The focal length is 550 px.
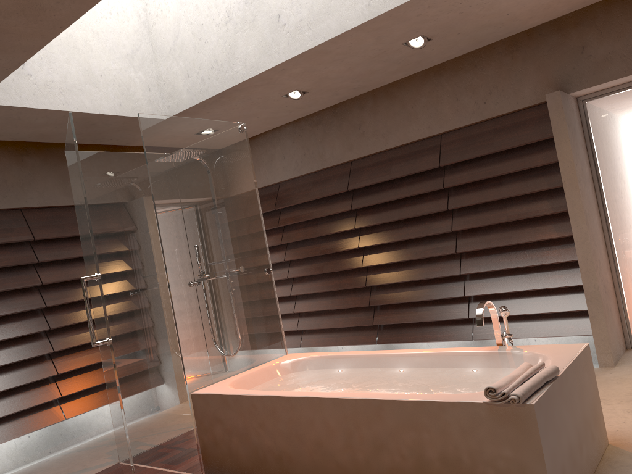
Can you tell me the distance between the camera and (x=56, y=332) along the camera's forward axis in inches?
183

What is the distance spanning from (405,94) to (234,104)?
5.07 ft

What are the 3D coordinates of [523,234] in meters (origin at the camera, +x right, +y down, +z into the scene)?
(1.65, -0.02, 4.35)

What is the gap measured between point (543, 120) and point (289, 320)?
3.28m

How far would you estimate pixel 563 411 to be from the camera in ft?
7.33

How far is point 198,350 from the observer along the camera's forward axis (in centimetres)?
335

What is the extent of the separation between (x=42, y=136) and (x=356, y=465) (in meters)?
3.58

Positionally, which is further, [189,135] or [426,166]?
[426,166]

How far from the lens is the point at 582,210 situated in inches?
153

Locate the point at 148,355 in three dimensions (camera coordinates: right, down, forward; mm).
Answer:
(-1246, 884, 4071)

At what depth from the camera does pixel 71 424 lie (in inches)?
186

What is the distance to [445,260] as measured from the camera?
484 centimetres

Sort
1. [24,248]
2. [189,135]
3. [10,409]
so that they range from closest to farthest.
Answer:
[189,135], [10,409], [24,248]

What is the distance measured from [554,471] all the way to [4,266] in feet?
13.6

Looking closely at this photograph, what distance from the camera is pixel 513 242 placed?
4.38 metres

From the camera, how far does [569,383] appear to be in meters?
2.35

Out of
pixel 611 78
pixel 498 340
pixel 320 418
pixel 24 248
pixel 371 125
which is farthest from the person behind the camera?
pixel 371 125

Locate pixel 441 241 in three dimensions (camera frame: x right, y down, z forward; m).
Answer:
(1.11, 0.04, 4.83)

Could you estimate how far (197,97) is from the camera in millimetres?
4302

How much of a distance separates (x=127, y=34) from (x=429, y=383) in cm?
356

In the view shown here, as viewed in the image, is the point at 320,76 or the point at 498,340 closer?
the point at 498,340

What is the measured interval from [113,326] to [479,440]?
273 centimetres

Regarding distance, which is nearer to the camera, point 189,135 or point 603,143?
point 189,135
